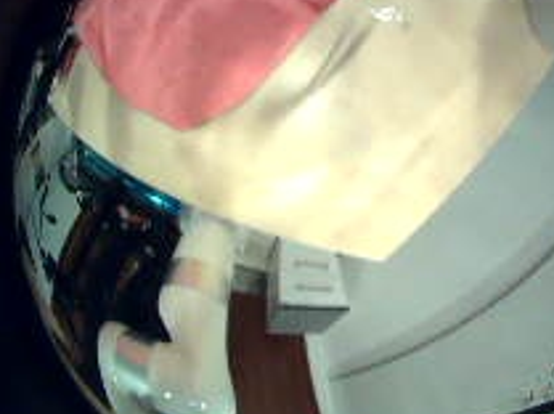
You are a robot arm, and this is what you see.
<question>Let me check the distance from the surface at (446, 221) to the surface at (308, 41).</question>
<answer>841 mm</answer>
<question>How far is the surface at (308, 41) from where the picture was taken?</question>
<answer>162 mm</answer>
<question>How far does the camera sit from the surface at (446, 221)?</question>
<answer>616 mm</answer>
<question>nearer the camera? the surface at (547, 232) or the surface at (303, 306)</question>
<answer>The surface at (547, 232)</answer>
<question>Estimate the camera's range to the surface at (290, 250).</question>
<answer>1228 mm</answer>
<question>How far is the surface at (428, 75) from where the picture was taken?</question>
<answer>152 mm</answer>
<question>how far is it the surface at (547, 232) to the surface at (428, 75)</question>
<answer>666 mm</answer>
<question>Based on this photo, what's the distance between the surface at (303, 306) and the surface at (290, 250)?</question>
<answer>335 mm</answer>
